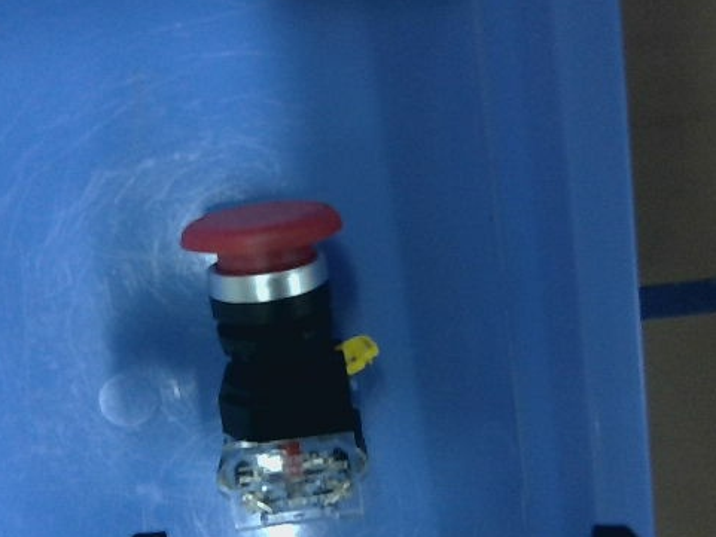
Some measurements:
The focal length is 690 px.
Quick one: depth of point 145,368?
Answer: Approx. 7.6 in
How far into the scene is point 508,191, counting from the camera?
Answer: Approx. 7.5 in
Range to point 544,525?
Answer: Approx. 8.1 in
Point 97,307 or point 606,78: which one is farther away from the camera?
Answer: Point 97,307
